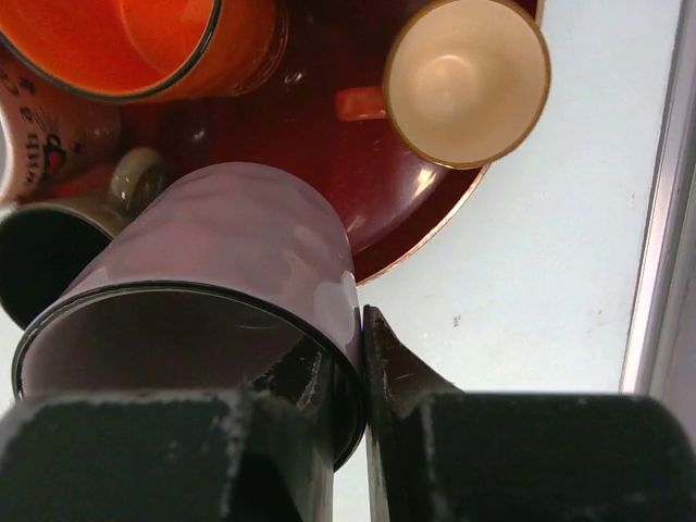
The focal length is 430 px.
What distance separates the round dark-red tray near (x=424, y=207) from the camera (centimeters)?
That's 23.5 cm.
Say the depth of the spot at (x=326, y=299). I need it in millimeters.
The depth is 106 mm.
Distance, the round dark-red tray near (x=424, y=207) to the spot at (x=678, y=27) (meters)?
Best guess: 0.155 m.
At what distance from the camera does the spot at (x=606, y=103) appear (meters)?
0.222 m or so.
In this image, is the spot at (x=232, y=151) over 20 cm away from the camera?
yep
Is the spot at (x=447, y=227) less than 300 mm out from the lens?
yep
